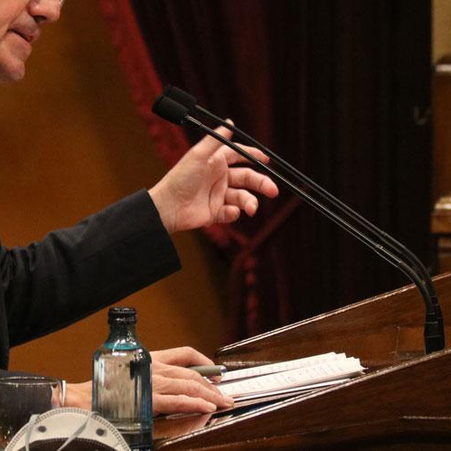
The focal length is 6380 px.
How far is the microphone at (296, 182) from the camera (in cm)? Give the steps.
Edge pixels: (165, 87), (444, 331)
Real size across the view: about 33.3 cm
Size in pixels = sqrt((444 - 165)^2 + (331 - 87)^2) = 371 px
Depth = focal length * real size / size in pixels = 6380 * 33.3 / 371 = 572.7 cm
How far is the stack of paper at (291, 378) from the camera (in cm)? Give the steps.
Edge pixels: (221, 392), (359, 360)
Real size across the view: about 12.6 cm
Size in pixels = sqrt((359 - 221)^2 + (392 - 360)^2) = 142 px
Depth = focal length * real size / size in pixels = 6380 * 12.6 / 142 = 566.1 cm
